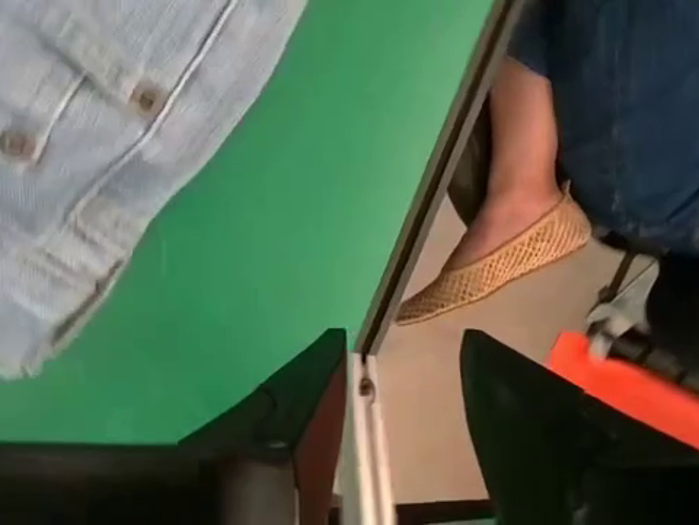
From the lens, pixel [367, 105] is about 23 cm away.
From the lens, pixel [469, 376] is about 10 cm away.
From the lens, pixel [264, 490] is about 5 cm away.
